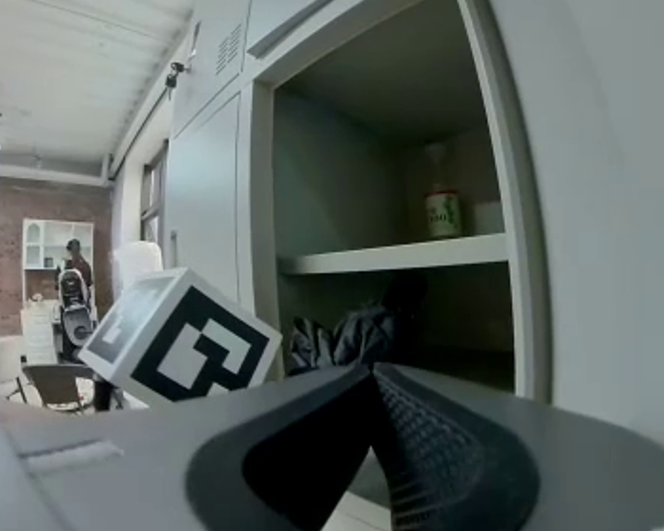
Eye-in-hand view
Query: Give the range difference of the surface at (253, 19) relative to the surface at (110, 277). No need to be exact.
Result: -146 in
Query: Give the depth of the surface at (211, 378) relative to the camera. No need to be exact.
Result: 6 in
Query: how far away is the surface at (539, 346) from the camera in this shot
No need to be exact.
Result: 5 in
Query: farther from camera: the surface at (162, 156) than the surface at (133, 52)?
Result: yes
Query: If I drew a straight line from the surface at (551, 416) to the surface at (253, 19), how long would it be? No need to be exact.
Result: 18 in
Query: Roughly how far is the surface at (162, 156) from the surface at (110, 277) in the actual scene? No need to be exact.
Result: 86 in
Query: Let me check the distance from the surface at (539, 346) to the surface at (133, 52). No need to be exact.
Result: 119 in
